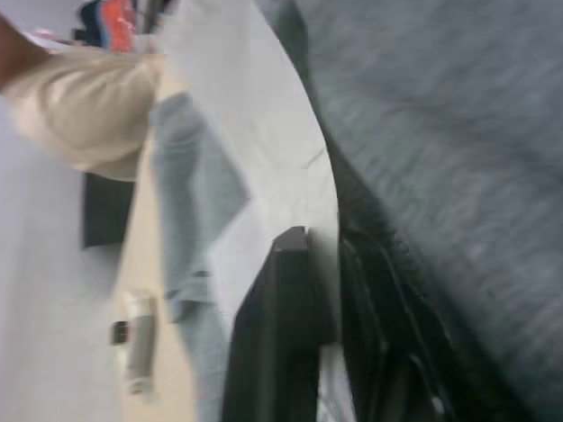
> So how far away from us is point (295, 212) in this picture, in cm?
10.6 cm.
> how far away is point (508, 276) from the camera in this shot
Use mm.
61 mm.
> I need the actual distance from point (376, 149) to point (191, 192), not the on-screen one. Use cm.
17.6 cm.
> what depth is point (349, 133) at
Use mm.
96 mm.
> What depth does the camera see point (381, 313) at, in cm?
6.1 cm.
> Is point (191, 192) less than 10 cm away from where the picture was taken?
No.
